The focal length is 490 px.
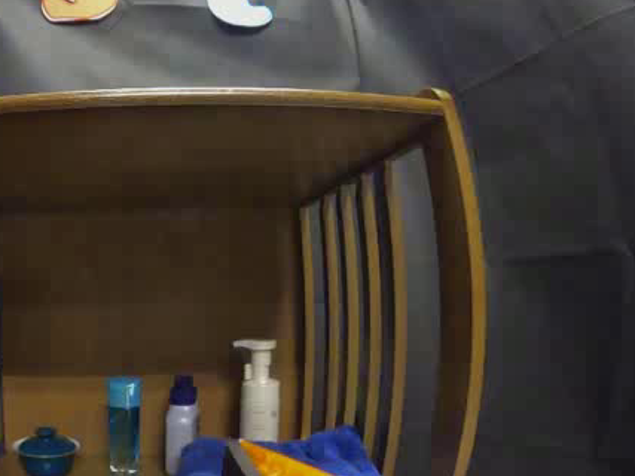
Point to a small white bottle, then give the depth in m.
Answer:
(182, 426), 0.479 m

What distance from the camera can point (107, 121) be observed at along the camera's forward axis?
29.1cm

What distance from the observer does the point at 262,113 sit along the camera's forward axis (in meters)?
0.32

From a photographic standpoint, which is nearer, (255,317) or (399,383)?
(399,383)

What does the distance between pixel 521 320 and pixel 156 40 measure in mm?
972

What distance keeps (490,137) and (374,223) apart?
2.022 feet

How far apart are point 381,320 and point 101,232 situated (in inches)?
14.16

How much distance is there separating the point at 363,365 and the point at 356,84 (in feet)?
2.68

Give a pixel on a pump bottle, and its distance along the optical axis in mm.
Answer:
(258, 387), 515 mm

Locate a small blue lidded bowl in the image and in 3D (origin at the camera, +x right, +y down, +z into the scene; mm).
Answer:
(46, 452), at (-257, 261, 399)

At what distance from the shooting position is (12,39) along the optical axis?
801 mm

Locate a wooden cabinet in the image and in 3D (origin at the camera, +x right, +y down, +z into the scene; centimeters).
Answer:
[98, 143], at (-15.7, -8.3, 32.8)

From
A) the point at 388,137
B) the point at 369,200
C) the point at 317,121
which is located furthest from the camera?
the point at 369,200

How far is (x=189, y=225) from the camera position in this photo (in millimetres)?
605

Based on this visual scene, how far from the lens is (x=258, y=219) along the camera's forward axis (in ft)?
2.10

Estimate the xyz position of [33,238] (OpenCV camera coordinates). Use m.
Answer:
(-0.347, 0.000, 0.527)

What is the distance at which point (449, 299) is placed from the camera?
337 millimetres

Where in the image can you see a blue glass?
(124, 426)

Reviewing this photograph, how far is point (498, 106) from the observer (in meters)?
0.93

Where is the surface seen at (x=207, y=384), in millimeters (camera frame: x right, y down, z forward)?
(-130, 213, 584)

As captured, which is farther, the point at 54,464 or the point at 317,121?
the point at 54,464

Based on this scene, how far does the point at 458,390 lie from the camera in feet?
1.04
